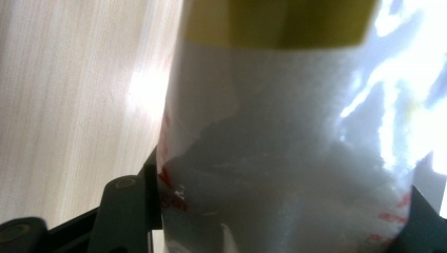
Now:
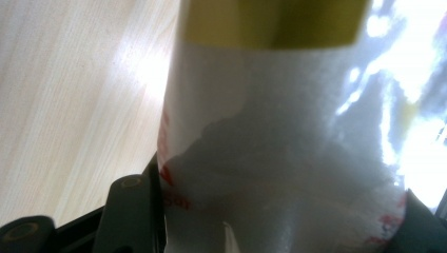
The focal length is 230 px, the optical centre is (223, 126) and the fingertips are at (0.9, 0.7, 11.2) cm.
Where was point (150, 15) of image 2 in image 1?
[155, 43]
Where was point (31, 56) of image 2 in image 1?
[60, 101]
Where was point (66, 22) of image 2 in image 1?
[85, 65]
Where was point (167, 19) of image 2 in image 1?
[170, 45]
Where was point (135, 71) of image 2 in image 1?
[149, 97]
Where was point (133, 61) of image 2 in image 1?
[146, 89]
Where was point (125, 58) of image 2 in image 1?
[139, 87]
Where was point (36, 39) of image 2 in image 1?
[62, 85]
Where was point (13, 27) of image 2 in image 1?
[43, 79]
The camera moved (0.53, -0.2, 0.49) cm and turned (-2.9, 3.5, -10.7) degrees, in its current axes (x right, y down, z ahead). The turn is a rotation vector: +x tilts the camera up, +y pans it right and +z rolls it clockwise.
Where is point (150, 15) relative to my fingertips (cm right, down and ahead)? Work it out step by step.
Same point in image 1: (155, 43)
Lens distortion: small
Corrected for the turn = (155, 43) rotated by (2.9, -3.5, 10.7) degrees = (156, 15)
Disparity in x = 156 − 150 = 6 px, too small to triangulate
Estimated depth ≈ 23.8 cm
Right of the camera = (x − centre x) × depth ÷ focal length = (150 − 223) × 23.8 ÷ 230 = -7.6 cm
Down from the camera = (y − centre y) × depth ÷ focal length = (15 − 126) × 23.8 ÷ 230 = -11.5 cm
Offset = (right, down, depth) − fingertips = (-7.6, -11.5, 23.8) − (0.9, 0.7, 11.2) = (-8.5, -12.2, 12.6) cm
Would the fingertips close on that exact spot? no
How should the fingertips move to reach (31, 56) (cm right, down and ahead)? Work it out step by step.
Same point in image 1: (60, 101)
Lens distortion: small
Corrected for the turn = (60, 101) rotated by (2.9, -3.5, 10.7) degrees = (45, 55)
Disparity in x = 45 − 31 = 14 px
Pixels from centre = 45 − 223 = -178 px
Depth = (focal length × move right − pixels from centre × move ahead) ÷ disparity = (230 × 0.53 − (-178) × 0.49) ÷ 14 = (121.9 − (-87.22)) ÷ 14 = 209.12 ÷ 14 = 14.9 cm
Right of the camera ≈ -12.6 cm
Down from the camera ≈ -4.6 cm
Offset = (right, down, depth) − fingertips = (-12.6, -4.6, 14.9) − (0.9, 0.7, 11.2) = (-13.5, -5.3, 3.7) cm
Would the fingertips close on that exact spot? no
